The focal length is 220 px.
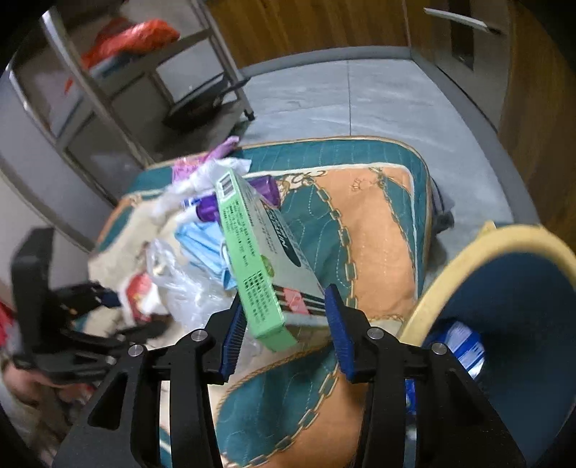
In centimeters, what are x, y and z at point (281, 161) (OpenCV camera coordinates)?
(-0.9, -9.4, 26.0)

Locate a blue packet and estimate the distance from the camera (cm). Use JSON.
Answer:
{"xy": [464, 345], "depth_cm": 20.2}

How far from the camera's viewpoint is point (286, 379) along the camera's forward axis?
13.5 cm

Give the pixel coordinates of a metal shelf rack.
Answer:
(119, 90)

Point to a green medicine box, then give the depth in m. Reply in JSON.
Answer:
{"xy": [259, 252], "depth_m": 0.110}

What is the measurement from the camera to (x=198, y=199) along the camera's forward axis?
247 mm

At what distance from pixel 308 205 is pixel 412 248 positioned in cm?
10.5

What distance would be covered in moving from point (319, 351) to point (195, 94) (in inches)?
37.14

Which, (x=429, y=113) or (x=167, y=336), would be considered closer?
(x=167, y=336)

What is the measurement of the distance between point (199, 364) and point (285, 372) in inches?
3.89

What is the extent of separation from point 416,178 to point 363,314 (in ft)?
0.629

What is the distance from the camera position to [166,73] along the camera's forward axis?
712 mm

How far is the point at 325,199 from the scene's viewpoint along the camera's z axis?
0.685 feet

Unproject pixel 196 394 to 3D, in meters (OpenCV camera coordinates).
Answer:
(-0.026, 0.043, 0.047)

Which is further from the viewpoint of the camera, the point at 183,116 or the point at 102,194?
the point at 183,116

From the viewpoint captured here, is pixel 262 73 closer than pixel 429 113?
No

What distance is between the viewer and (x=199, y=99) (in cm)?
66.6

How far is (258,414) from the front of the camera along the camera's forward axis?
125 millimetres

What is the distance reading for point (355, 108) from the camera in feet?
2.305

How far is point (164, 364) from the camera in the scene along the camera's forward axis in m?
0.059
